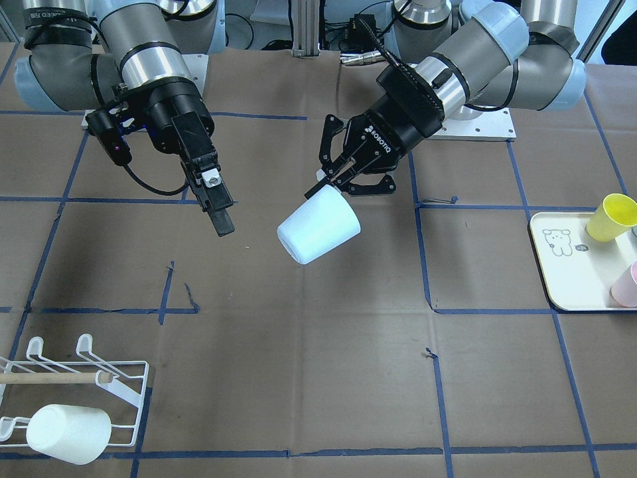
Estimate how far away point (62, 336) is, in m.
0.809
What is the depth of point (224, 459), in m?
0.726
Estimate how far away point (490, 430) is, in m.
0.767
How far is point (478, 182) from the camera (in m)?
1.029
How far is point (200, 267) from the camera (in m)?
0.891
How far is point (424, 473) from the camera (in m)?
0.729
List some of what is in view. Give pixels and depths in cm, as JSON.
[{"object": "yellow plastic cup", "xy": [619, 214], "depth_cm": 93.8}, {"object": "wooden rack rod", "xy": [97, 376], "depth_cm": 60.7}]
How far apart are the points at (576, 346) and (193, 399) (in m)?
0.684
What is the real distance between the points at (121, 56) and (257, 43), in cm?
189.1
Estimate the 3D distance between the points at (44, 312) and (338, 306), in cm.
53.0
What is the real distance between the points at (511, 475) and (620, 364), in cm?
29.4
